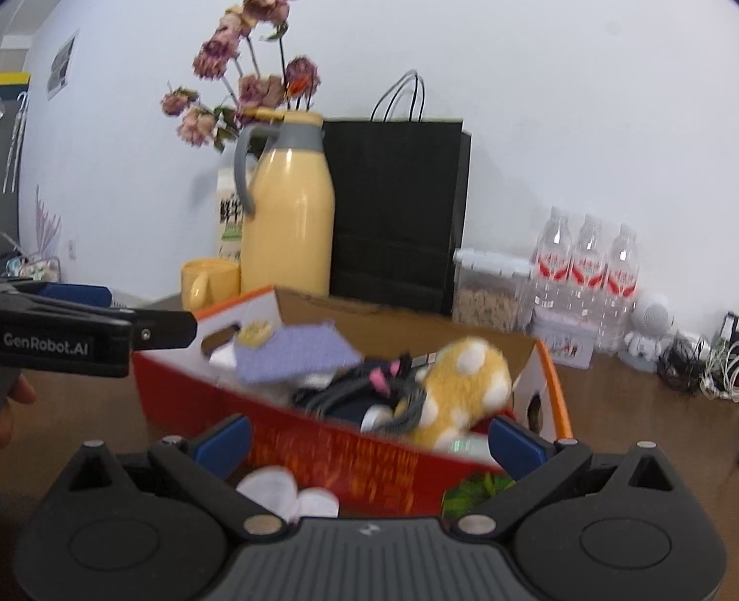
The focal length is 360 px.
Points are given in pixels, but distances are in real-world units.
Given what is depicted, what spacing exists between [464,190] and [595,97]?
314 mm

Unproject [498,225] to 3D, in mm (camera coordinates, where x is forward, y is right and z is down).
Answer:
(608, 226, -134)

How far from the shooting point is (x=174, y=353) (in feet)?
0.96

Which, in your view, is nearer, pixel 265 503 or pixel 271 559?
pixel 271 559

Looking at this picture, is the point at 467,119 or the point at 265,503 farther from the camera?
the point at 467,119

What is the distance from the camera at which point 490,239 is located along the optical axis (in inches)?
24.38

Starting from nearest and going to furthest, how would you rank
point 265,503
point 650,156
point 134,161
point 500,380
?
1. point 265,503
2. point 500,380
3. point 650,156
4. point 134,161

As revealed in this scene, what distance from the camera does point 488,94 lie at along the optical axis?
0.56 m

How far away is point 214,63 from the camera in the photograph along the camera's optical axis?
531 mm

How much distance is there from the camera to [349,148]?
0.58 metres

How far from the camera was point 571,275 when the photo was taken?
52.9 centimetres

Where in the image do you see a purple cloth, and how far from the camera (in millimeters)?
(296, 352), 298 millimeters

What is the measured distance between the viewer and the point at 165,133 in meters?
0.87

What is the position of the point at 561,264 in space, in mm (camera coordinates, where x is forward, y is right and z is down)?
(531, 309, -63)

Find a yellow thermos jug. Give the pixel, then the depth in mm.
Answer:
(287, 222), 484 mm

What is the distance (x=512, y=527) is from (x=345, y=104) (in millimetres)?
751

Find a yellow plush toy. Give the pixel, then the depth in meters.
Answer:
(464, 384), 0.247 meters

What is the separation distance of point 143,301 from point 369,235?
87.3 cm

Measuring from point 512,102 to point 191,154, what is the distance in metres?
0.78

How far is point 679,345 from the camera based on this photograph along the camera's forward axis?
0.45 m
